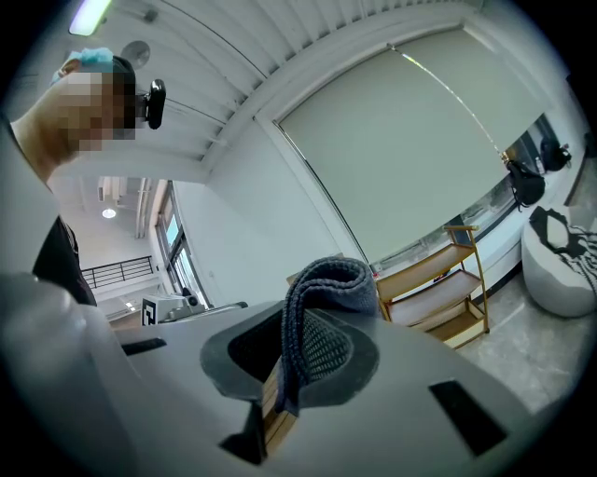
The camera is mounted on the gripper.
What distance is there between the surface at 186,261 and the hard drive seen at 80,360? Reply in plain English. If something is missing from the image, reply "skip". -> skip
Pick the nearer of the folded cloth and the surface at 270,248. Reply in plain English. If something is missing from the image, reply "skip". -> Checking the folded cloth against the surface at 270,248, the one with less depth is the folded cloth.
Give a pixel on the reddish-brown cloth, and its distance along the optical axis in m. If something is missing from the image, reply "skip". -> skip
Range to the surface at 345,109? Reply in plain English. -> In this image, the depth of the surface at 345,109 is roughly 1.16 m.
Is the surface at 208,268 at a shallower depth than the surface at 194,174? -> no
